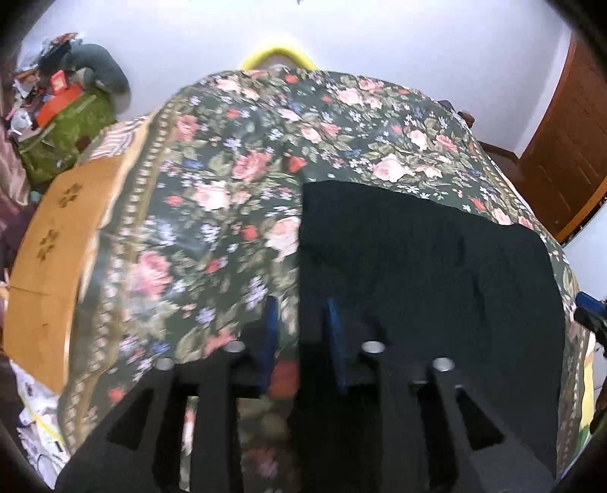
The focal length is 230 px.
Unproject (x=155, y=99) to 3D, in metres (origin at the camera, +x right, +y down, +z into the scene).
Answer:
(-0.848, -0.826, 0.931)

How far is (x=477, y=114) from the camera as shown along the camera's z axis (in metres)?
1.157

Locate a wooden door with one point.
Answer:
[562,152]

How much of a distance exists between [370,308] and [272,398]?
8.2 centimetres

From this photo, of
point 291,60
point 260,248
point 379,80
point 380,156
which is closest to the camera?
point 260,248

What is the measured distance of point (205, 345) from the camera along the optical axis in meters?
0.192

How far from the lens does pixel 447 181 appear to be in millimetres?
241

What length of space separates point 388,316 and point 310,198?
91mm

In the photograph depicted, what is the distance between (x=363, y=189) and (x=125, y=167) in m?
0.406

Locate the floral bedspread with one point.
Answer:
(228, 182)

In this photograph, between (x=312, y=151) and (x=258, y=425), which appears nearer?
(x=258, y=425)

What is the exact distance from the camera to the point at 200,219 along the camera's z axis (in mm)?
293

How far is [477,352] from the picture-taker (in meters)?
0.110

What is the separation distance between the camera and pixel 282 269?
7.32 inches

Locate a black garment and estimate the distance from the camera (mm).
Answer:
(417, 266), 134 mm

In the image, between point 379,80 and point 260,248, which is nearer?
point 260,248

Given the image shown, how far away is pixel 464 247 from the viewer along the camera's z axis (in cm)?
14.3

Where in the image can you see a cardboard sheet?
(49, 247)

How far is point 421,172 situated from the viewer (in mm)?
266

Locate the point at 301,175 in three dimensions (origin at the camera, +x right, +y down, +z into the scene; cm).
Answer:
(-0.4, -9.0, 29.8)

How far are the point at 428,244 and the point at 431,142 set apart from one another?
0.376 metres
